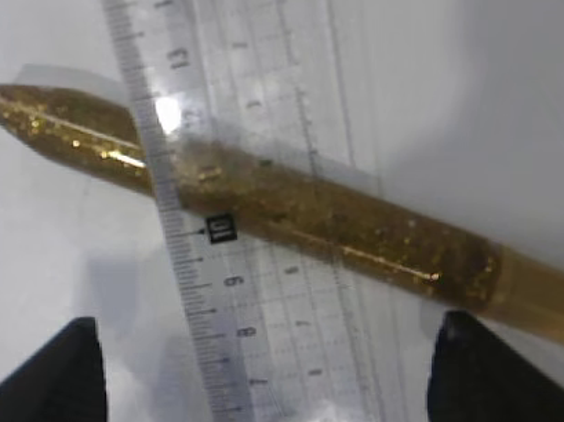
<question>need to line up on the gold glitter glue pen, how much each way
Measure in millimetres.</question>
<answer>left: 32 millimetres / up: 33 millimetres</answer>
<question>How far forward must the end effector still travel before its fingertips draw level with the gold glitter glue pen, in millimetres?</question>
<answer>about 15 millimetres</answer>
